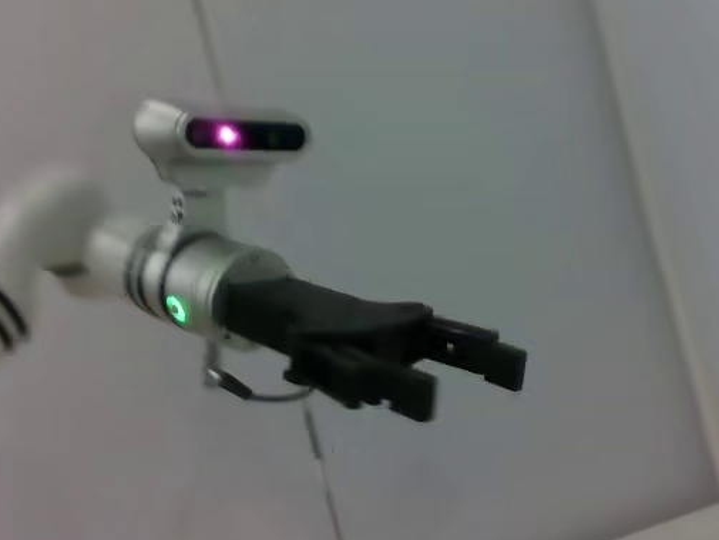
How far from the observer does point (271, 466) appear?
812 mm

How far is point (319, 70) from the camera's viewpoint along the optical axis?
0.837 metres

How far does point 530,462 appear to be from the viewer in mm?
861

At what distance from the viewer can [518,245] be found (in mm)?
868

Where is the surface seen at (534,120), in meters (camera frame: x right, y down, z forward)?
(0.179, -0.153, 0.875)

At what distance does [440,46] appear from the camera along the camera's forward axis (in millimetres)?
859

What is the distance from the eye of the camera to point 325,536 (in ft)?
2.684

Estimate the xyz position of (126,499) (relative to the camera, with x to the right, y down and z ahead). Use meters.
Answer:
(-0.208, 0.205, 0.788)

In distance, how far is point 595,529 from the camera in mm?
870

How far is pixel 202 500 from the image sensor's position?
0.800m

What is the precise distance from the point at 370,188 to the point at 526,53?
0.710ft

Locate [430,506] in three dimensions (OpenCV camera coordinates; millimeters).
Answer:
(69, 228, 840)

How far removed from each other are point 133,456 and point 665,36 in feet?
2.068

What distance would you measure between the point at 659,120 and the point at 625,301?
0.187 meters

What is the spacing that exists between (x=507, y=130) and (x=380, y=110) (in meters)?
0.133

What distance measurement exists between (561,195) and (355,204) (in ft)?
0.709

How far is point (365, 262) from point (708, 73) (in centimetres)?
36.0

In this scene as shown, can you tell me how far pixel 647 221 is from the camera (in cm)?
89.7
